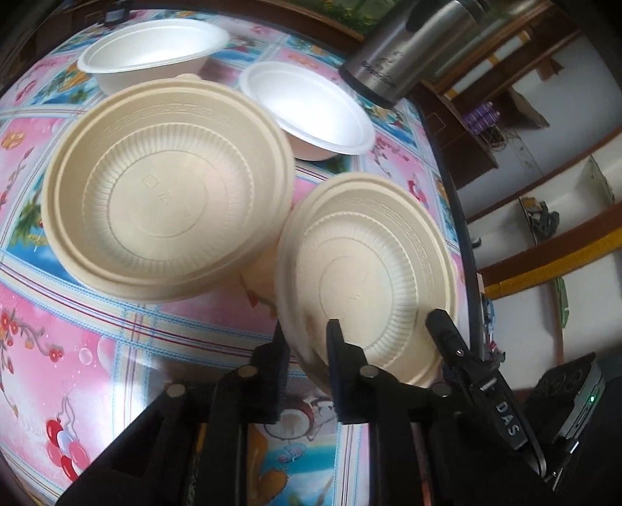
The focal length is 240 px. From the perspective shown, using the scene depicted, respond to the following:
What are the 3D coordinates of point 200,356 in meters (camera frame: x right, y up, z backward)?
(-0.060, -0.051, -0.116)

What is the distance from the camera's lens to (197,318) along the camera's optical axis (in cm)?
12.2

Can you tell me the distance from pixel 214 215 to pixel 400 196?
0.420 ft

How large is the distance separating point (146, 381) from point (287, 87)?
26.2cm

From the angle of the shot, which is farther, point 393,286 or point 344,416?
point 393,286

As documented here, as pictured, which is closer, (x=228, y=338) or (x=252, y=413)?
(x=252, y=413)

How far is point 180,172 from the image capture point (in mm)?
142

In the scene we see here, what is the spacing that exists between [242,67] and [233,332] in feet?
0.967

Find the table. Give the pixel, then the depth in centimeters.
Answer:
(116, 343), 9.4 centimeters

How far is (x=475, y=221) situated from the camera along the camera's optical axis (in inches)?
39.86

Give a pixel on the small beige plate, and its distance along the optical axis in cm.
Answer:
(364,272), 16.8 cm

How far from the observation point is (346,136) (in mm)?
198

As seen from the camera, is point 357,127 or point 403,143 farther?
point 403,143

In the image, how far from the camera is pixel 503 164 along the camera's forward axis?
103.6 cm

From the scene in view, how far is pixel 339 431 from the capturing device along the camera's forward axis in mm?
134

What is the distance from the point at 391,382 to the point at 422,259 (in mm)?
124

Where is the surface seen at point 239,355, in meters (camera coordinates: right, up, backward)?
(-0.039, -0.052, -0.126)

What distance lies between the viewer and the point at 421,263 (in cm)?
17.1

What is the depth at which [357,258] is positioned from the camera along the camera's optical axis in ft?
0.547
